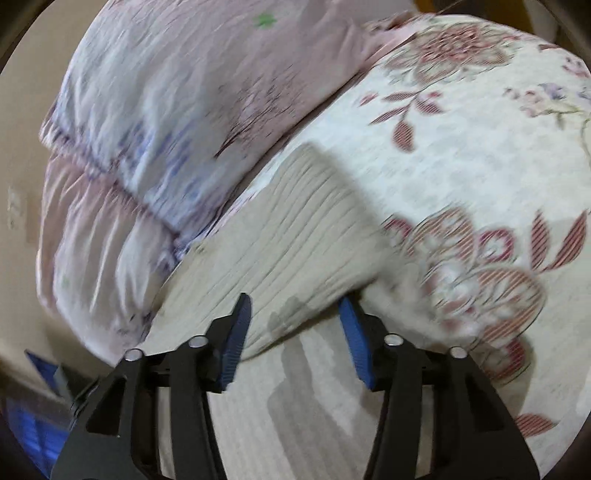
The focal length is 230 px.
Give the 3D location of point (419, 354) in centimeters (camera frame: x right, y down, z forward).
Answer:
(4.3, 4.0, 6.4)

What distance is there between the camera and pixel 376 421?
0.08 metres

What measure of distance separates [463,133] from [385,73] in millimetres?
147

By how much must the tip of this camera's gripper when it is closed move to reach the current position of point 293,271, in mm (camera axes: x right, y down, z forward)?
(-2, -16, 19)

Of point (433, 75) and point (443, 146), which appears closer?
point (443, 146)

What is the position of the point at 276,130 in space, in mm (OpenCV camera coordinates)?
(-24, -135, 254)

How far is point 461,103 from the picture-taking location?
0.11 meters

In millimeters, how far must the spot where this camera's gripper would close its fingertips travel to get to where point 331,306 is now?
20

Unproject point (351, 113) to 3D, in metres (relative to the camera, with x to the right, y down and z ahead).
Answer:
(0.057, -0.130, 0.202)

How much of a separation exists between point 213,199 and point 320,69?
0.22 metres

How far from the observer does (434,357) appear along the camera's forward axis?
6.6 cm

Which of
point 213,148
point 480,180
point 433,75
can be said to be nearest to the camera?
point 480,180

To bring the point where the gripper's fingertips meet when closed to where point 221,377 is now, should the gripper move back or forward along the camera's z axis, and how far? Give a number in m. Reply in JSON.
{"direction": "back", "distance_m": 0.065}

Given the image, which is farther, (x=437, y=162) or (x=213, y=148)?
(x=213, y=148)

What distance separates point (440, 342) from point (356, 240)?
0.07m

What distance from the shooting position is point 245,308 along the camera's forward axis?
10.5cm

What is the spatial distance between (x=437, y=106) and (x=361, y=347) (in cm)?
17.9

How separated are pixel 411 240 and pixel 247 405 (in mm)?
158

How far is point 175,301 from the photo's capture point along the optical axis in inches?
11.95

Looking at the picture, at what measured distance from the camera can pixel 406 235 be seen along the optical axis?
11.5 cm

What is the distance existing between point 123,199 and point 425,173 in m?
0.39

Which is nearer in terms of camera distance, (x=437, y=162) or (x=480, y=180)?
(x=480, y=180)

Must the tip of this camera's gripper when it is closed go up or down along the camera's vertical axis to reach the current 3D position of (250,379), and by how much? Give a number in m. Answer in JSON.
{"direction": "down", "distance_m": 0.066}

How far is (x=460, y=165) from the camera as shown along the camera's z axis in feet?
0.34

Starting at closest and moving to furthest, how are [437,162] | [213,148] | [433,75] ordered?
[437,162]
[433,75]
[213,148]

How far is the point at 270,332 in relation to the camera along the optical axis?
0.448ft

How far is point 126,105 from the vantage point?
18.5cm
